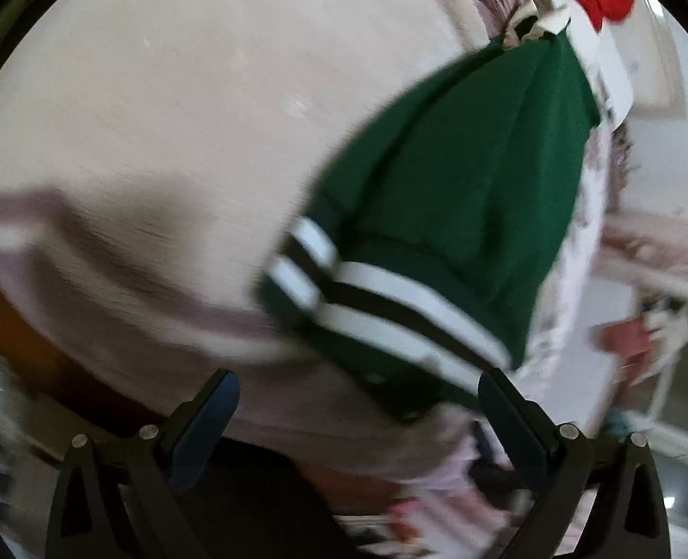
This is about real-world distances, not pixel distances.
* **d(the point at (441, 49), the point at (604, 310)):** 64 inches
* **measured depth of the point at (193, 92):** 4 inches
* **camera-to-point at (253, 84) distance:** 4 inches
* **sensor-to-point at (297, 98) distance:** 5 inches
